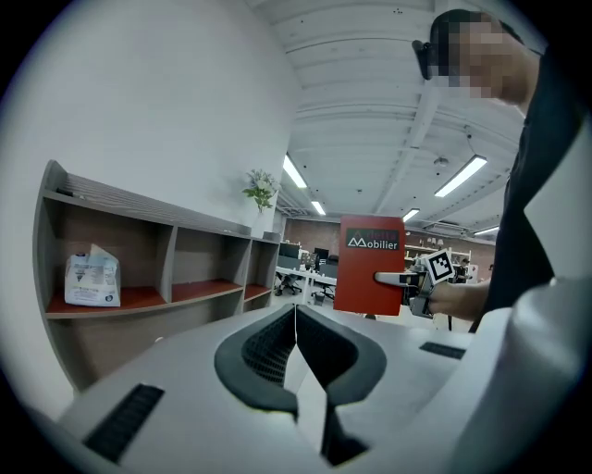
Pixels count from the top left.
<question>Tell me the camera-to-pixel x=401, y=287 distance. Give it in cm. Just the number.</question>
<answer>28</answer>
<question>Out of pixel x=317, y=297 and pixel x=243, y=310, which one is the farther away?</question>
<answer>pixel x=317, y=297</answer>
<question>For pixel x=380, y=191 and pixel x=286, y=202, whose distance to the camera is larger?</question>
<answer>pixel x=286, y=202</answer>
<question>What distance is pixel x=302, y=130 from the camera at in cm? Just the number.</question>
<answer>179</answer>
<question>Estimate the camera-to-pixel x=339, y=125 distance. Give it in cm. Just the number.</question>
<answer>157</answer>
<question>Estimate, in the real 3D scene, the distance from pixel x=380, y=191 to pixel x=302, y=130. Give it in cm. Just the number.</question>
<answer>241</answer>
